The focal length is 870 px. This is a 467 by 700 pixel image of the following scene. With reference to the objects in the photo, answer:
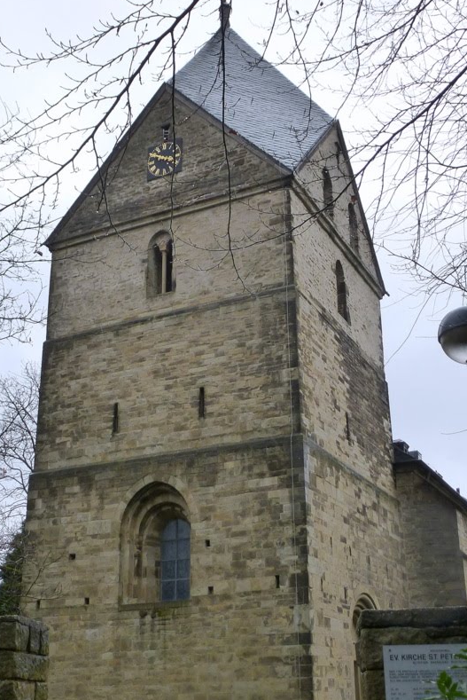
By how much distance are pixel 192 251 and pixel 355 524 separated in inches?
259

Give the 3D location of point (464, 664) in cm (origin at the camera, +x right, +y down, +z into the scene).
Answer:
(156, 212, 587)

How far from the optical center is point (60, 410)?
731 inches

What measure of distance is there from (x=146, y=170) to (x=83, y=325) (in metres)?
3.90

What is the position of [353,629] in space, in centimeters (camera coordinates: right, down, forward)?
(224, 523, 1632)

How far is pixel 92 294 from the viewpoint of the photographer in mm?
19442

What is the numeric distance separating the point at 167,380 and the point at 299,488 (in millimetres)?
3784

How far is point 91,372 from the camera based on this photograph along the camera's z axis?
18.5 m

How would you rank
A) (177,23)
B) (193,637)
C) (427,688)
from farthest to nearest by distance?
(193,637)
(427,688)
(177,23)

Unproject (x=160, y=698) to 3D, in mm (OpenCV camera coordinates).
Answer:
(-1268, 6080, 15086)

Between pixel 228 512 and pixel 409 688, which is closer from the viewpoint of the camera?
pixel 409 688

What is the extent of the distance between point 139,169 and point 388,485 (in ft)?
30.9

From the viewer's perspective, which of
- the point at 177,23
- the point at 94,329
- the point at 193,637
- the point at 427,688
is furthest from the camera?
the point at 94,329

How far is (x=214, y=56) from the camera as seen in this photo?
2346 centimetres

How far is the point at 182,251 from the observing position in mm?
18511

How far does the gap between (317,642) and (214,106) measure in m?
12.5

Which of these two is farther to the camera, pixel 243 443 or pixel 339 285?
pixel 339 285

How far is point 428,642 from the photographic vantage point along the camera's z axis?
240 inches

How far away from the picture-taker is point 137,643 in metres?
15.7

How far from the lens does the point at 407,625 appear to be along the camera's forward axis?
6199mm

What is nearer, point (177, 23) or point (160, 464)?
point (177, 23)

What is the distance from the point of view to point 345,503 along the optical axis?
17226 mm

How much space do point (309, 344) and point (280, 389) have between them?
1.52 m
